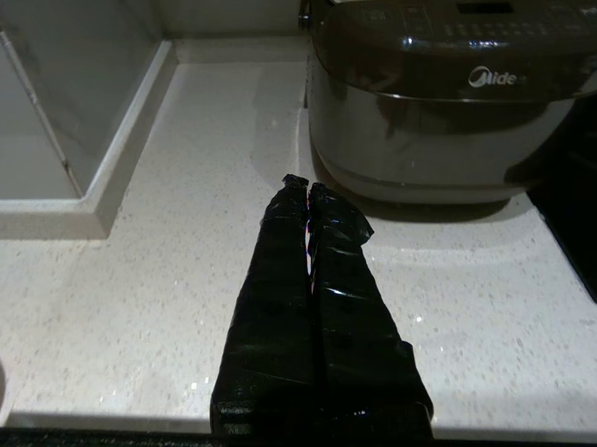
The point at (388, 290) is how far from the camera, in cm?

36.4

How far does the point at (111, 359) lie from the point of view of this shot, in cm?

31.4

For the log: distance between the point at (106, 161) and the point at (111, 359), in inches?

8.1

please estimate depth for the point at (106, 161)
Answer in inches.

16.1

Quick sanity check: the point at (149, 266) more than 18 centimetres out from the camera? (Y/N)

Y

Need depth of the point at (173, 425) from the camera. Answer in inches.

11.1

